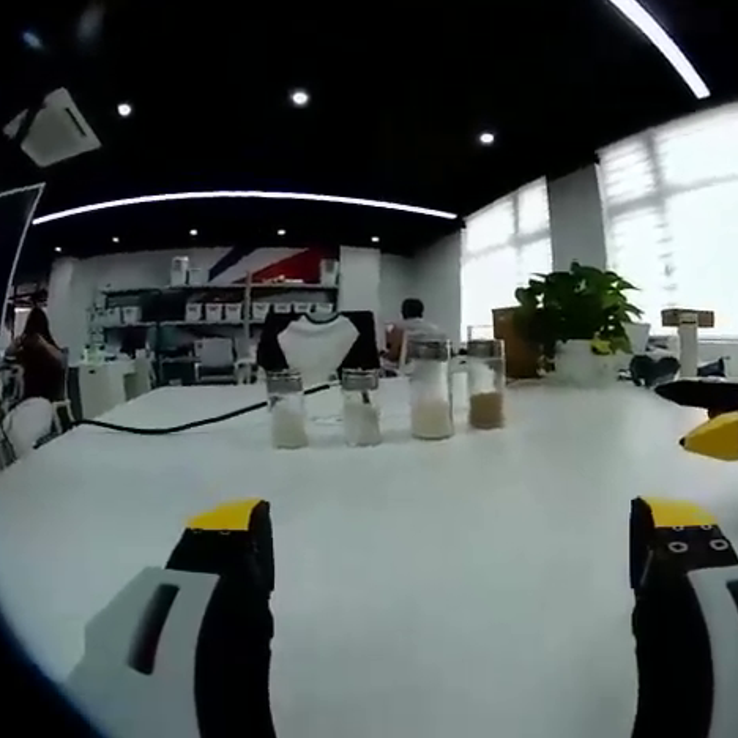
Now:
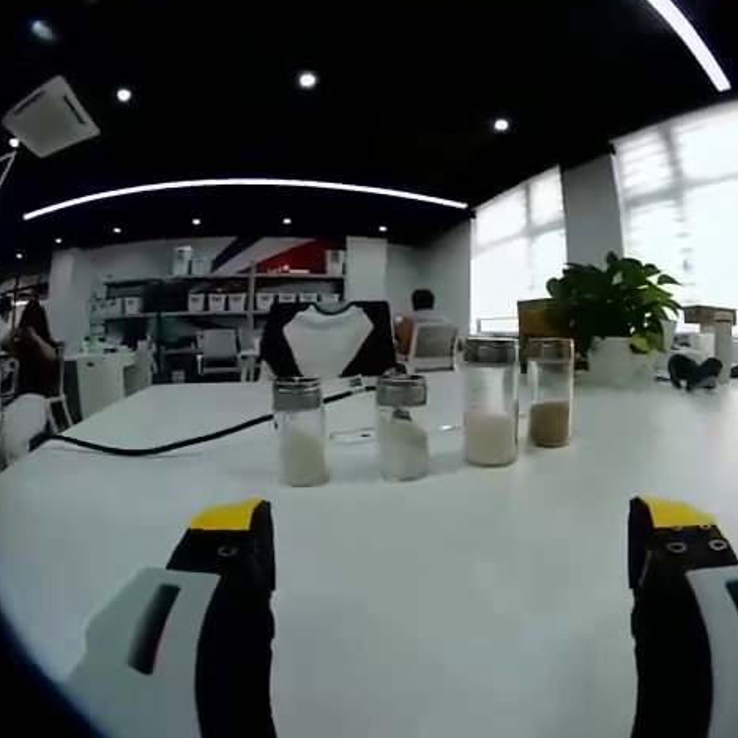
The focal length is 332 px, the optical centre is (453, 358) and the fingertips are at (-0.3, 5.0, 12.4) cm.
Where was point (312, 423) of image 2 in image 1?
[296, 403]
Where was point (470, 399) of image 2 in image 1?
[415, 388]
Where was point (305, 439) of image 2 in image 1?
[289, 413]
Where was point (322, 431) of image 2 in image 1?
[303, 413]
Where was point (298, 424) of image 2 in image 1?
[286, 405]
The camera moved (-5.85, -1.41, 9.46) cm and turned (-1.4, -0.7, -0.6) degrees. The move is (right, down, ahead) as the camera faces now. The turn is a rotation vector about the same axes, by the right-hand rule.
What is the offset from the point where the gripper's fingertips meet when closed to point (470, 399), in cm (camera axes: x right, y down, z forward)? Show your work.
In image 1: (415, 388)
Lens distortion: small
Corrected for the turn = (415, 388) rotated by (1.4, 0.7, 0.6) degrees = (419, 379)
Disparity in x = 419 - 470 = -51 px
Pixels from centre = 419 - 453 = -34 px
Depth = (focal length * move right - pixels from centre * move ahead) / disparity = (332 * (-5.85) - (-34) * 9.46) / (-51) = (-1942.2 - (-321.64)) / (-51) = -1620.56 / (-51) = 31.8 cm
Right of the camera = (x - centre x) * depth / focal length = (470 - 453) * 31.8 / 332 = 1.6 cm
Down from the camera = (y - centre y) * depth / focal length = (399 - 358) * 31.8 / 332 = 3.9 cm
From the fingertips = (right, down, depth) - fingertips = (1.6, 3.9, 31.8) - (-0.3, 5.0, 12.4) = (1.9, -1.1, 19.4) cm
Would the fingertips close on that exact spot? no
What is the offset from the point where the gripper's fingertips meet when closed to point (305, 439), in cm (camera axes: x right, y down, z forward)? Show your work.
In image 1: (289, 413)
Lens distortion: significant, but it mostly cancels in the depth
Corrected for the turn = (289, 413) rotated by (1.4, 0.7, 0.6) degrees = (294, 403)
Disparity in y = 403 - 439 = -36 px
Pixels from centre = 403 - 358 = 45 px
Depth = (focal length * move down - pixels from centre * move ahead) / disparity = (332 * (-1.41) - 45 * 9.46) / (-36) = (-468.12 - 425.7) / (-36) = -893.82 / (-36) = 24.8 cm
Right of the camera ≈ -12.2 cm
Down from the camera ≈ 6.6 cm
From the fingertips = (right, down, depth) - fingertips = (-12.2, 6.6, 24.8) - (-0.3, 5.0, 12.4) = (-11.9, 1.6, 12.4) cm
Would the fingertips close on that exact spot? no
